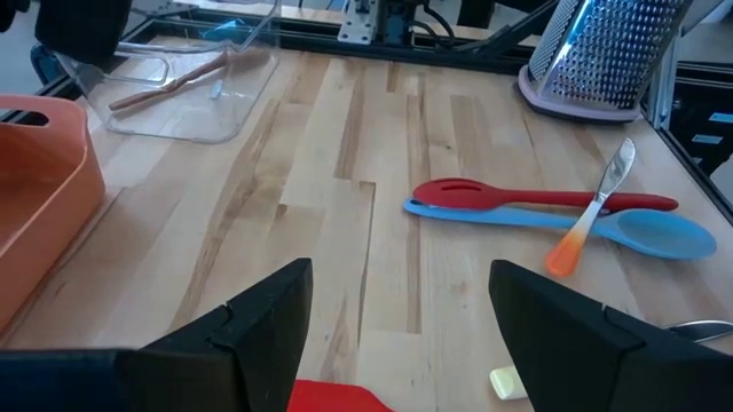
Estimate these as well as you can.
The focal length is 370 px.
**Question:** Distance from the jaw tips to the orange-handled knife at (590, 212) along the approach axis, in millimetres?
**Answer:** 218 mm from the fingertips.

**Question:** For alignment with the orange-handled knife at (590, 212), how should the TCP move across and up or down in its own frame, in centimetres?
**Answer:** In the gripper's own frame, pointing the fingers straight at the orange-handled knife at (590, 212) calls for a shift of 18.9 cm right and 6.1 cm down.

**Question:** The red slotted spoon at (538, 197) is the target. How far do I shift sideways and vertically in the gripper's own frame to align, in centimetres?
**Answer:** The in-plane displacement from the gripper axis to the red slotted spoon at (538, 197) amounts to 15.2 cm right and 5.6 cm down.

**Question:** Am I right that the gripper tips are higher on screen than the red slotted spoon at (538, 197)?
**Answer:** No.

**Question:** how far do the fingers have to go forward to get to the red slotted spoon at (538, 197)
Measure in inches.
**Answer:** Approx. 9.6 in.

